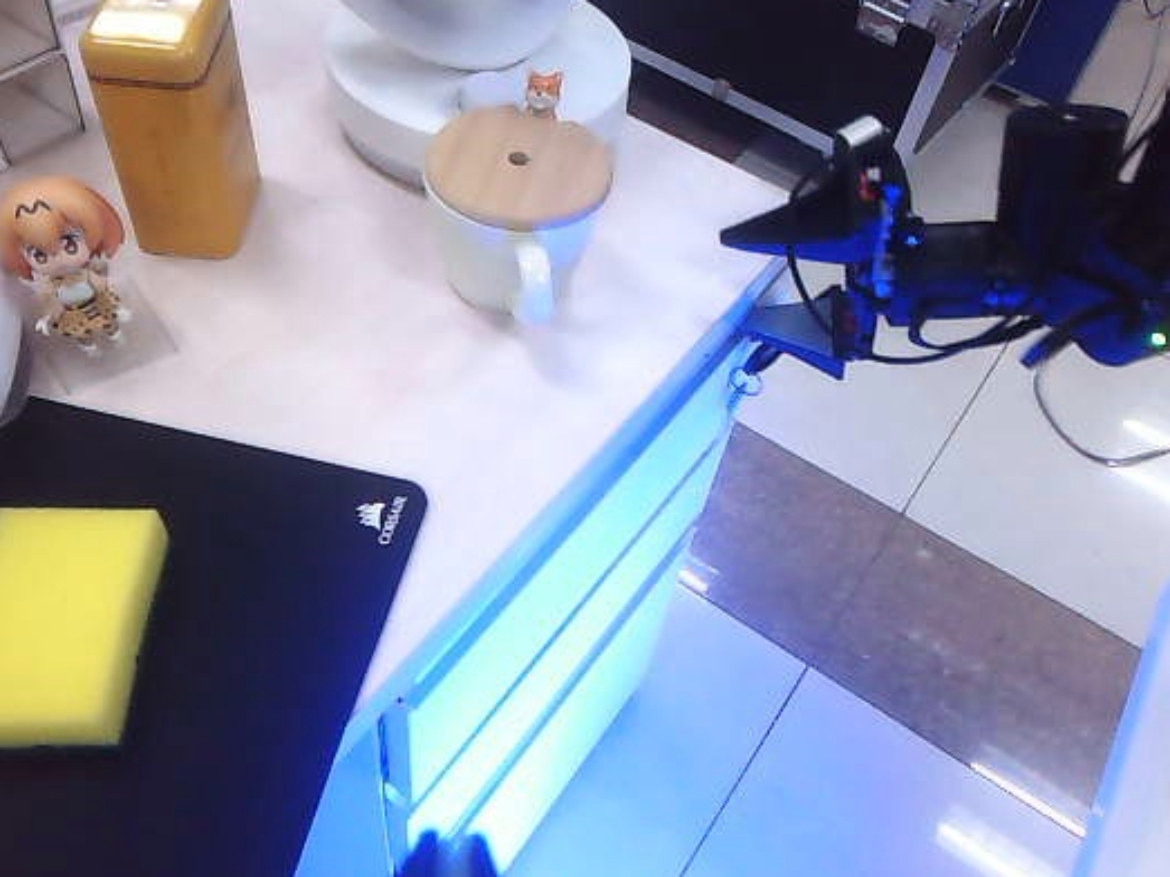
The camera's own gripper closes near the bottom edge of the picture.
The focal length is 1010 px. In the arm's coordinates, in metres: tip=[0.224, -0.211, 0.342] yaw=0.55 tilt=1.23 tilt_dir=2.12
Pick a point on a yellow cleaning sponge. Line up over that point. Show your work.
Yellow cleaning sponge: pixel (36, 663)
Spot straight below the gripper: below the picture
Offset right in the picture ≈ -0.190 m
Offset up in the picture ≈ 0.162 m
Picture right, in the arm's axes = (cos(yaw), sin(yaw)) = (cos(0.55), sin(0.55)) = (0.853, 0.523)
Picture up, in the arm's axes = (-sin(yaw), cos(yaw)) = (-0.523, 0.853)
Move = offset right × picture right + offset up × picture up = -0.190 × (0.853, 0.523) + 0.162 × (-0.523, 0.853) = (-0.247, 0.039) m
Goal = tip + move = (0.224, -0.211) + (-0.247, 0.039) = (-0.023, -0.172) m
Length of the move = √((-0.247)² + 0.039²) = 0.250 m
Lined up already (within 0.02 m)? 0.250 ≥ 0.02, so no
